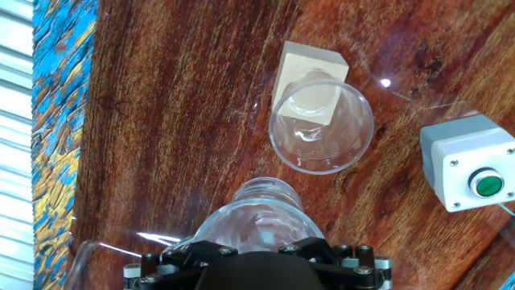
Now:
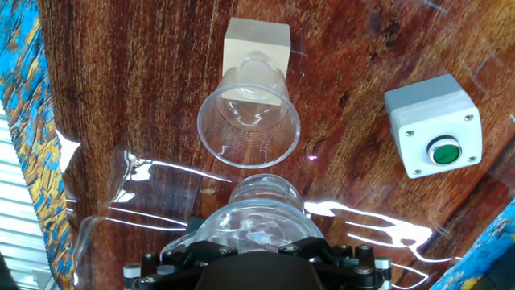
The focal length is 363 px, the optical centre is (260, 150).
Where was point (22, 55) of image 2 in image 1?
[66, 58]
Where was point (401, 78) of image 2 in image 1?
[438, 115]
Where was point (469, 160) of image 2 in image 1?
[507, 196]
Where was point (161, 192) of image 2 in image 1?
[177, 218]
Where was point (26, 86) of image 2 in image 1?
[62, 90]
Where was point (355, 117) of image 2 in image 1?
[389, 150]
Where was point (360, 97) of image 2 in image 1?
[397, 131]
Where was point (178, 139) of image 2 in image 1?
[207, 160]
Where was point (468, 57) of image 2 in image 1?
[501, 100]
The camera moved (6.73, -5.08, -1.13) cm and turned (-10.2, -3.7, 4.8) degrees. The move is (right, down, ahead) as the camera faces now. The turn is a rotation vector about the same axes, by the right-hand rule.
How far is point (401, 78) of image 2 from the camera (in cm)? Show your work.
Match in image 1: (438, 115)
Lens distortion: small
Without the rotation = (438, 115) rotated by (10.2, 3.7, -4.8) degrees = (469, 28)
Parallax in x = 469 - 401 = 68 px
Pixels from centre = 469 - 260 = 209 px
Depth = (focal length * move right - pixels from centre * move ahead) / parallax = (363 * 6.73 - 209 * (-1.13)) / 68 = (2442.99 - (-236.17)) / 68 = 2679.16 / 68 = 39.4 cm
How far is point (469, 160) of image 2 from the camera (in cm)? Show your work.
Match in image 1: (507, 196)
Lens distortion: small
Without the rotation = (507, 196) rotated by (10.2, 3.7, -4.8) degrees = (543, 109)
Parallax in x = 543 - 469 = 74 px
Pixels from centre = 543 - 260 = 283 px
Depth = (focal length * move right - pixels from centre * move ahead) / parallax = (363 * 6.73 - 283 * (-1.13)) / 74 = (2442.99 - (-319.79)) / 74 = 2762.78 / 74 = 37.3 cm
